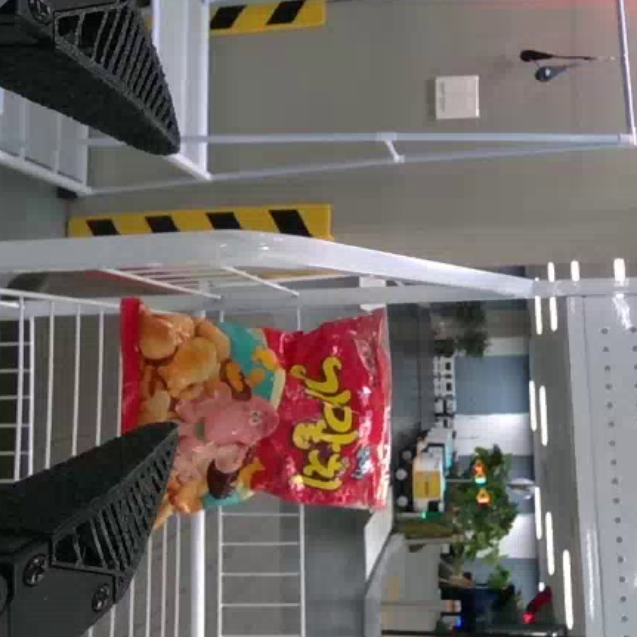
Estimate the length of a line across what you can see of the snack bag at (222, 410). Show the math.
True span ≈ 20.9 cm
Opposite edges: (123, 410), (389, 410)
Apparent span = 389 - 123 = 266 px
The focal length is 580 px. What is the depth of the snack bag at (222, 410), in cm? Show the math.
Distance from the camera = focal length × true span / apparent span = 580 × 20.9 / 266 = 45.6 cm
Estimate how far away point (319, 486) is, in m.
0.475
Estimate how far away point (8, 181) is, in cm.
151.3
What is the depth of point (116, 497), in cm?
13.5
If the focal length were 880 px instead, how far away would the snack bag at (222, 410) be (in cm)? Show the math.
Distance from the camera = focal length × true span / apparent span = 880 × 20.9 / 266 = 69.1 cm
